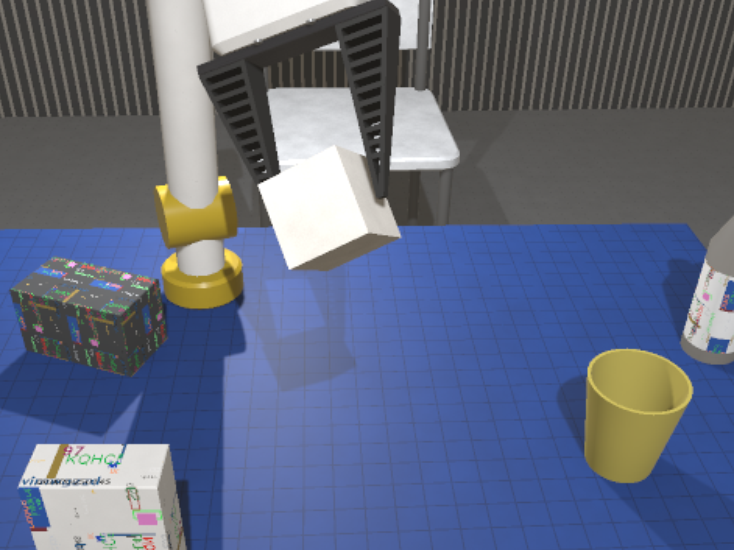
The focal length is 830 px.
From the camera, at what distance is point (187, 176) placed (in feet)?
2.780

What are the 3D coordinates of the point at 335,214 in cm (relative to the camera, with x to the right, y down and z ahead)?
(-1.6, -3.2, 44.5)

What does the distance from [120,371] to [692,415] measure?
1.851 ft

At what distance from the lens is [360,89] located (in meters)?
0.459

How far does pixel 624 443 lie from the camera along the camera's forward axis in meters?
0.681

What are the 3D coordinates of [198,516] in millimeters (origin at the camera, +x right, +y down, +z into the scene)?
(-138, 199, 677)

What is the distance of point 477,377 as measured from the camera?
0.834 m

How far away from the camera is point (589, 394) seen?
692mm

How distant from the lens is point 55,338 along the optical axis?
83.4 centimetres

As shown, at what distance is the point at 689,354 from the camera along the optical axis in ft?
2.853

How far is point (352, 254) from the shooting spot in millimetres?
481

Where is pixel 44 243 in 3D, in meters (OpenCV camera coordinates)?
(-0.398, -0.038, 1.040)

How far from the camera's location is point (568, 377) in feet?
2.742
